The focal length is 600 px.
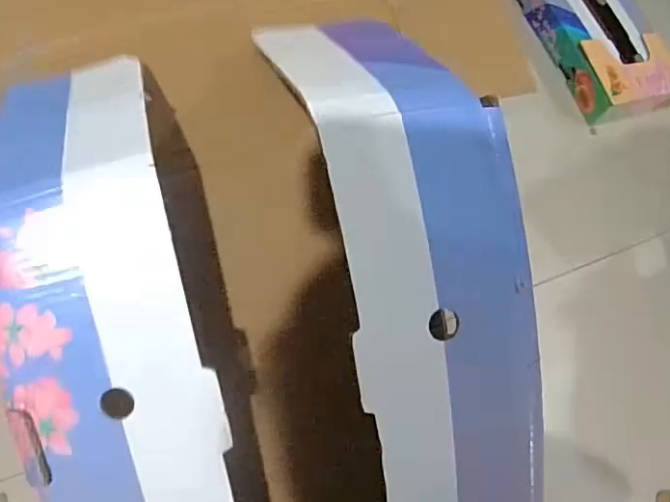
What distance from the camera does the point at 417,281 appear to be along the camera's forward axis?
0.854 feet

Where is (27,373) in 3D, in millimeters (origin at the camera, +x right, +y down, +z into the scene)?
(-128, 50, 221)

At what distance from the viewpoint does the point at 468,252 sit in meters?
0.27

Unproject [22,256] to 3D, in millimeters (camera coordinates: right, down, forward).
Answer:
(-126, -1, 219)

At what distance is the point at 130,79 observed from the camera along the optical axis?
28.2cm

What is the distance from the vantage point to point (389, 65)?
27.7 cm

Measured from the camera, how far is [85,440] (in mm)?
229

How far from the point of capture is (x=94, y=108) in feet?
0.85

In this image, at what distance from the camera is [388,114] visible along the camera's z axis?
25.4cm

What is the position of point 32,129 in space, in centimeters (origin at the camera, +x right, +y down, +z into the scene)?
(-13.9, -6.3, 25.2)

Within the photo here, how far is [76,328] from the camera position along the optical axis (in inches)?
8.90

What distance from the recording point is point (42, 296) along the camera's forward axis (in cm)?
22.2
